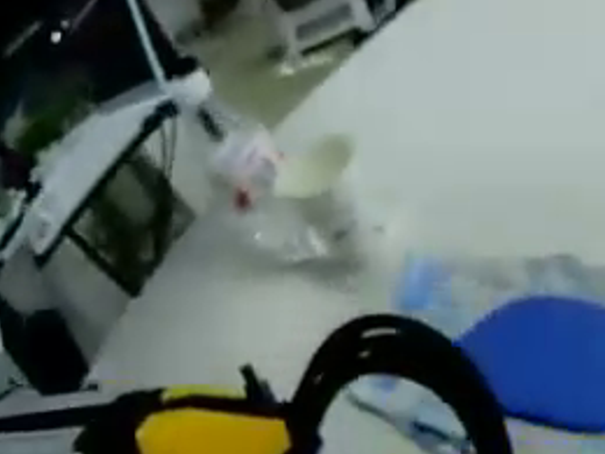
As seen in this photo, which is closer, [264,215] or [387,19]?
[264,215]

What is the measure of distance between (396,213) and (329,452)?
20.3 cm

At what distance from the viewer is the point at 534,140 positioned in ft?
1.192

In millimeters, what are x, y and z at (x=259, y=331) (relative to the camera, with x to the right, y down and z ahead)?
(-38, 82, 395)

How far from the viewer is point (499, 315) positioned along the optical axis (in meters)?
0.255

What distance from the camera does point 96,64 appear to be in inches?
28.37

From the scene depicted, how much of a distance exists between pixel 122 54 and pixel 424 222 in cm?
48.0

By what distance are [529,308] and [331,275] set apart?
17.5cm

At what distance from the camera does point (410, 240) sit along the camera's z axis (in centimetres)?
36.3

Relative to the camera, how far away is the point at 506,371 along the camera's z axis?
0.229 metres

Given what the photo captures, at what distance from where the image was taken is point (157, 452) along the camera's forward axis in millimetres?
133

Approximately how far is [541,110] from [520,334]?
24.0 centimetres

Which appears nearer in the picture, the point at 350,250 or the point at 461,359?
the point at 461,359

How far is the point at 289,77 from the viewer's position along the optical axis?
3.565 meters

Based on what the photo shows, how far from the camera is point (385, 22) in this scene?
7.481 ft

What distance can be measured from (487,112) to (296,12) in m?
2.129

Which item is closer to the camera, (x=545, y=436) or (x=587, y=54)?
(x=545, y=436)

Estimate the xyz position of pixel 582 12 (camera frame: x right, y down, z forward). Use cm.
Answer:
(31.9, -27.2, 49.0)

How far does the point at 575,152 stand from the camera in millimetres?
325

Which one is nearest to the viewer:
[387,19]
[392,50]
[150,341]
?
[150,341]

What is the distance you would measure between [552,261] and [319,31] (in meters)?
2.311

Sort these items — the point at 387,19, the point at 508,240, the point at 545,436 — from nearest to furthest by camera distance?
the point at 545,436, the point at 508,240, the point at 387,19

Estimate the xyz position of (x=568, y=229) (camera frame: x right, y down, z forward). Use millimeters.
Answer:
(168, 1, 280)
